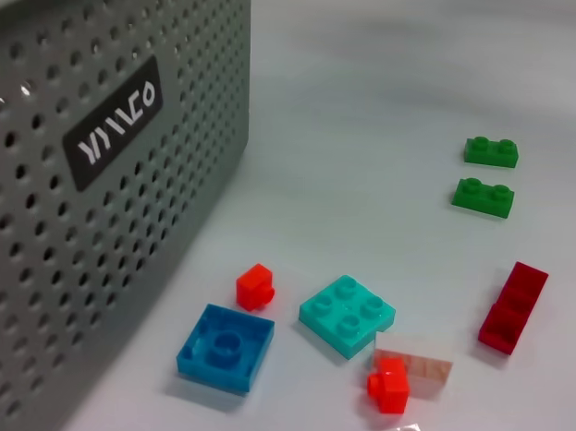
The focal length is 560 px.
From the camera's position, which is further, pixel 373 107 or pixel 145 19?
pixel 373 107

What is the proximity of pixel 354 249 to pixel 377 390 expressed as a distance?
0.093 meters

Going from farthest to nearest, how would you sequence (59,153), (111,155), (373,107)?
(373,107)
(111,155)
(59,153)

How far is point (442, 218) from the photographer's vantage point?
0.325 metres

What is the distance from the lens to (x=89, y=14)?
0.165 m

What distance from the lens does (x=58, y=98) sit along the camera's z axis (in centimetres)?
16.1

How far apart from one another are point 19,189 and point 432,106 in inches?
13.38

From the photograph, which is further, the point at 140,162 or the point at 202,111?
the point at 202,111

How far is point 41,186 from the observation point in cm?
16.3

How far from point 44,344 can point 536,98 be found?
0.402m

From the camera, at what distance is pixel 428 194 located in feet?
1.126

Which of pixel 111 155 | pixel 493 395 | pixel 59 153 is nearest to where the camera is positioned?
pixel 59 153

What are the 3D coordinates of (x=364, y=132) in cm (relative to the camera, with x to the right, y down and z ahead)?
(5.4, -5.9, 39.8)

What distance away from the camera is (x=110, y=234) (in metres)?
0.202

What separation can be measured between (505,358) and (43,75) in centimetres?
21.2

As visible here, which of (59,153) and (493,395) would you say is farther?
(493,395)

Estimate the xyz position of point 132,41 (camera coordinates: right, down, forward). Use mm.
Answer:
(-52, -58, 190)

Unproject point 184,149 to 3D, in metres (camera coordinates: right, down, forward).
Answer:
(-0.045, -0.029, 0.246)

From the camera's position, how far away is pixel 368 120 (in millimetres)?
411

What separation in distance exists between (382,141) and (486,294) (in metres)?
0.146

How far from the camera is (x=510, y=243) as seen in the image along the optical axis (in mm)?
310

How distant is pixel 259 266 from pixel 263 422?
0.240 feet

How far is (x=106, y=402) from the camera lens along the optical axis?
224mm
